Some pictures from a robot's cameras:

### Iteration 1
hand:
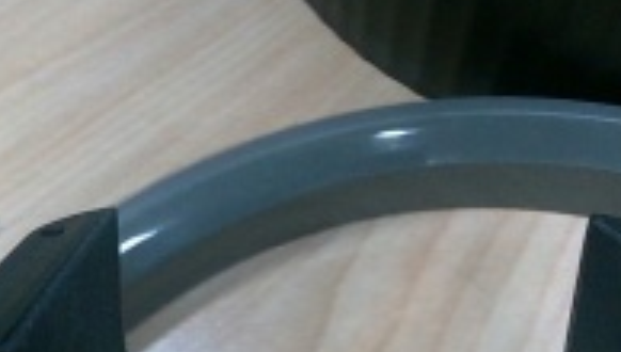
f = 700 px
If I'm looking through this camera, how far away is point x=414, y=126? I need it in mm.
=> 140

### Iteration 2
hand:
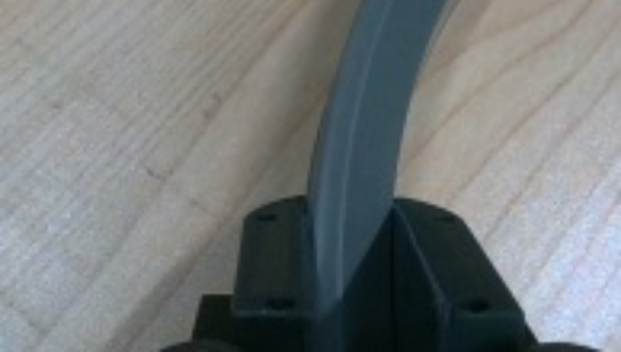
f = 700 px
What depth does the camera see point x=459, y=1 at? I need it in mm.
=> 134
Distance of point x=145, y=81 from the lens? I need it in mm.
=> 123
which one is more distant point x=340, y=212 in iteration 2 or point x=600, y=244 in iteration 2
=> point x=600, y=244 in iteration 2
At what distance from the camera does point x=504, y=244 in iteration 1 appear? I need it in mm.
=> 152
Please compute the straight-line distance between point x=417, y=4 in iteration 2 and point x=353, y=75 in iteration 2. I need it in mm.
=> 15
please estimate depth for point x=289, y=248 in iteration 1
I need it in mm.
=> 150
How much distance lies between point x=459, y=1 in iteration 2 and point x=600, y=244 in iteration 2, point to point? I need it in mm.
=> 51
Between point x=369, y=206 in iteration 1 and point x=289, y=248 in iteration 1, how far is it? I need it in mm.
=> 19
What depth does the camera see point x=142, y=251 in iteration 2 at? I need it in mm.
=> 112
